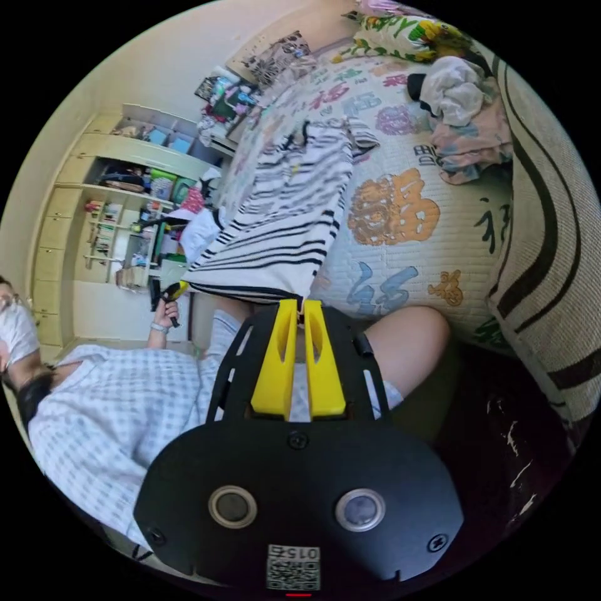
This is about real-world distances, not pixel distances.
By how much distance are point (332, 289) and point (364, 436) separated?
38.1 cm

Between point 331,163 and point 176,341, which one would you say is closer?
point 331,163

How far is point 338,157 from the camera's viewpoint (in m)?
0.380

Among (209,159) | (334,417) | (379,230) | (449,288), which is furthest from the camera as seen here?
(209,159)

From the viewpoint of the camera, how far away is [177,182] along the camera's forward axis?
1963 mm

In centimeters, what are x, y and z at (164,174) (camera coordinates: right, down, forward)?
(-205.9, -198.3, 177.4)

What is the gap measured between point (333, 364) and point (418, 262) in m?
0.305

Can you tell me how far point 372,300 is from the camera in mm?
358

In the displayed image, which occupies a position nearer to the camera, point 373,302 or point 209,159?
point 373,302

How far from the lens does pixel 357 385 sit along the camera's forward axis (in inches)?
2.58

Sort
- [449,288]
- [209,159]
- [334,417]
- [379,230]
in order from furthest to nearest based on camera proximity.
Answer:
[209,159], [379,230], [449,288], [334,417]

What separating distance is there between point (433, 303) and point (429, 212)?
0.175 m

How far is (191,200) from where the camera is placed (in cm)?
126.9

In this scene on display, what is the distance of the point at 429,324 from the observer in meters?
0.232

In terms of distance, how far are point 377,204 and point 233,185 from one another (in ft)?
3.258

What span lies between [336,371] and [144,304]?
3.566m

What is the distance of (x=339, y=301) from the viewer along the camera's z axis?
0.408 meters

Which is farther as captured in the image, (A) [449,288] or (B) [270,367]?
(A) [449,288]

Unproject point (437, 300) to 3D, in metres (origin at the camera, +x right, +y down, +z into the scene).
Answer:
(0.249, -0.008, 0.258)

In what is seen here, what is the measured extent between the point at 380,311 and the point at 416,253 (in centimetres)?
14.1

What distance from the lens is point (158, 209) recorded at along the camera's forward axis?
1913 millimetres

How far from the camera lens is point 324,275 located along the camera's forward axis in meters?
0.418

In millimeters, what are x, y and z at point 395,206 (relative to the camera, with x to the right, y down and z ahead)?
(202, -203, 301)
